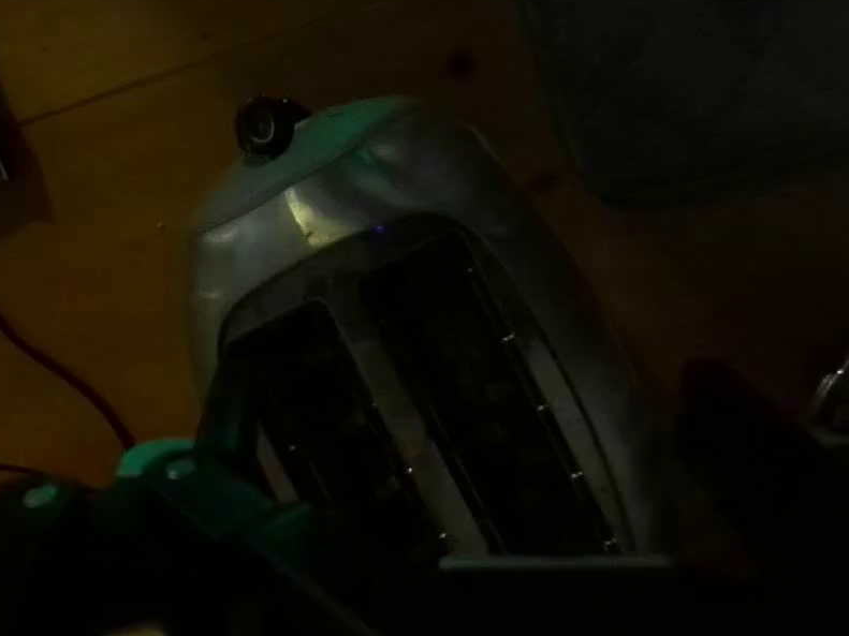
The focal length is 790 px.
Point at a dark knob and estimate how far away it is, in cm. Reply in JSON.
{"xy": [267, 115], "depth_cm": 27.3}
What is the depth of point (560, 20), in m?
0.401
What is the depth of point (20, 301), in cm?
45.7
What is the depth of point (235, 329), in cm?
26.3
